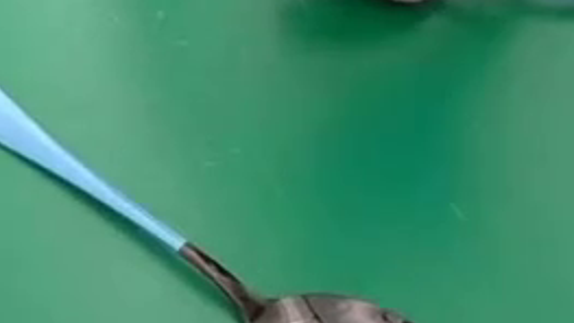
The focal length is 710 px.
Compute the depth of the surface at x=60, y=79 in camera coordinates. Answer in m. 0.249 meters
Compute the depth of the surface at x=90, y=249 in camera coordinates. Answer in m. 0.210 meters
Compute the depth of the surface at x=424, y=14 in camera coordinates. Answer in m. 0.294 meters
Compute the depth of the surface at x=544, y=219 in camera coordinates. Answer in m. 0.242 meters
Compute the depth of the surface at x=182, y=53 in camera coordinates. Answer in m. 0.264 meters
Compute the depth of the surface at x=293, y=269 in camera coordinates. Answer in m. 0.217 meters
